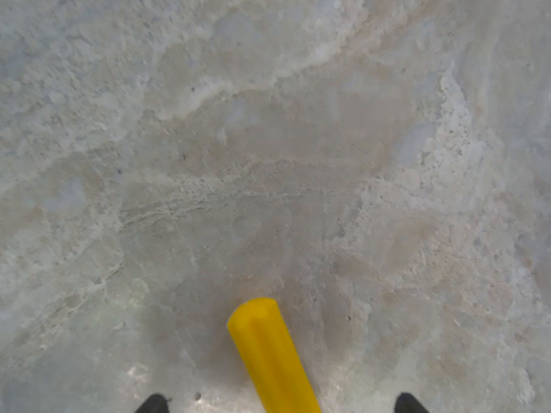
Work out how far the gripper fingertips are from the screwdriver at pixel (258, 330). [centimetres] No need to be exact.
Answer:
2
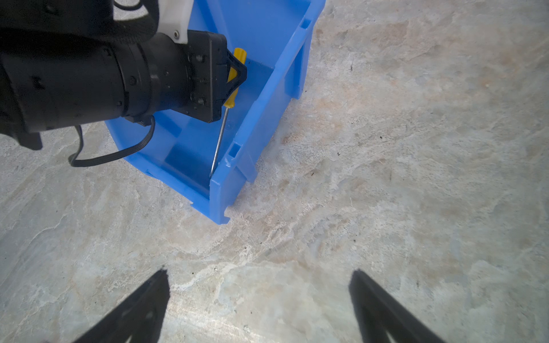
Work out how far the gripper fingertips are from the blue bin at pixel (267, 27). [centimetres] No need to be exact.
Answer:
27
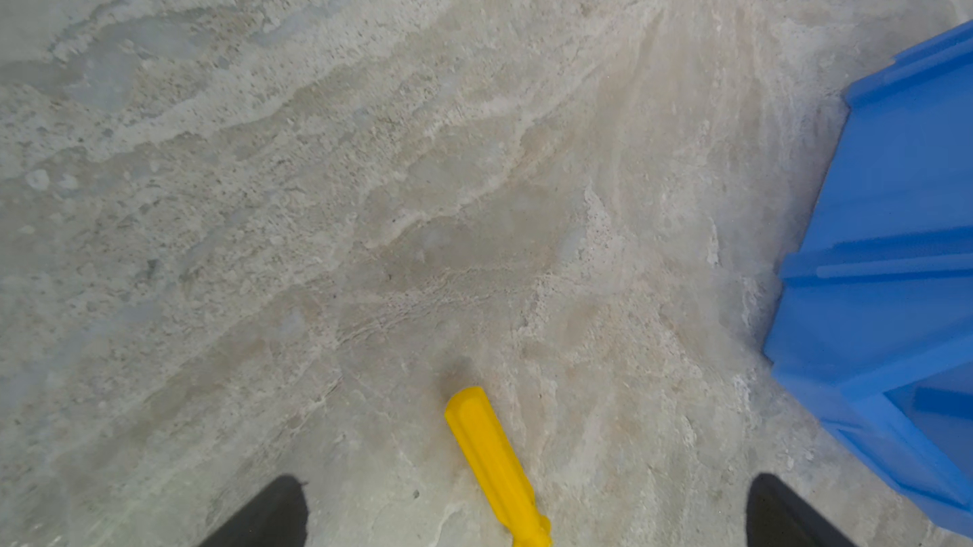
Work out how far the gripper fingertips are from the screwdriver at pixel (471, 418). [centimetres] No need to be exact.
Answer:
8
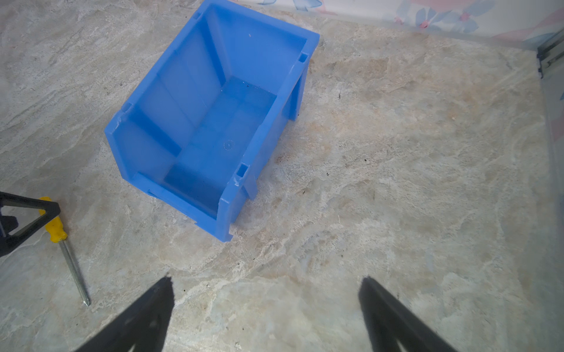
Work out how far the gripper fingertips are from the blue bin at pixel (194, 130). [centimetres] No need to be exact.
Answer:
28
